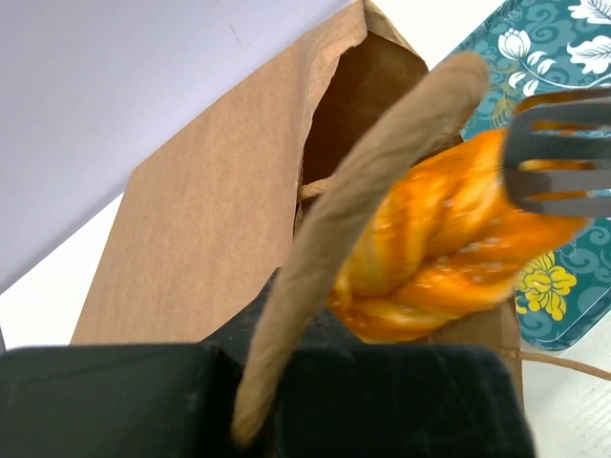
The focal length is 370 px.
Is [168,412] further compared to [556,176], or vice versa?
[556,176]

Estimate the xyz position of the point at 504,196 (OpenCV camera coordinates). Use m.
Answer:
(0.077, -0.015, 0.145)

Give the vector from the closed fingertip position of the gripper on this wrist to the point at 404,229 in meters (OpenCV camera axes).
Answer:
(0.045, -0.018, 0.002)

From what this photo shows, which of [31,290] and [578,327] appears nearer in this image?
[578,327]

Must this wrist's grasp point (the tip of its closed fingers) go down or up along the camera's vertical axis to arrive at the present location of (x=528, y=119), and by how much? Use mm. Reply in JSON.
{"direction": "up", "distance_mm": 59}

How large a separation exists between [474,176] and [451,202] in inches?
0.54

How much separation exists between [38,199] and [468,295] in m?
0.499

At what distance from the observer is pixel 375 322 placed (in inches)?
6.73

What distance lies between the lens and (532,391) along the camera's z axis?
0.291 m

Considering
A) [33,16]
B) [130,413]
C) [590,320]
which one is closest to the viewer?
[130,413]

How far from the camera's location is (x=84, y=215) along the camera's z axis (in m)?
0.510

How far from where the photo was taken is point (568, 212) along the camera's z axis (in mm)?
137

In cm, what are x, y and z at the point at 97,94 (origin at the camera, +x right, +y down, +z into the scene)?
(-22.8, -15.1, 40.1)

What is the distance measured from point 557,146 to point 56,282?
0.556 metres

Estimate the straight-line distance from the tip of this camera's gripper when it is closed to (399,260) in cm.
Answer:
4.4

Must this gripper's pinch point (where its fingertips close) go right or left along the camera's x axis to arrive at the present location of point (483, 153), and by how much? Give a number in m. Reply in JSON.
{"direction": "right", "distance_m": 0.077}

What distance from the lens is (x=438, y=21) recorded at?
1.433 ft

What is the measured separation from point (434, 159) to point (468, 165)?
15 millimetres

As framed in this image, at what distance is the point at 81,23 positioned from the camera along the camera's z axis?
343mm

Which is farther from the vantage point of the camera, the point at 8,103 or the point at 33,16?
the point at 8,103

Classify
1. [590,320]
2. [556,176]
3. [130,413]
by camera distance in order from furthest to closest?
[590,320]
[556,176]
[130,413]

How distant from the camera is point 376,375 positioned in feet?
0.108

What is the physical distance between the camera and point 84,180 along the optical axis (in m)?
0.472

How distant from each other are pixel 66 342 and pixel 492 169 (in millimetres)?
499

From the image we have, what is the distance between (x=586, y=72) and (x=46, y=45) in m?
0.513

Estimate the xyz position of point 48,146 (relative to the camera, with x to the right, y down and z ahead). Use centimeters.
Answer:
(-28.9, -9.8, 41.1)

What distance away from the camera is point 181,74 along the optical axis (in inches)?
17.39
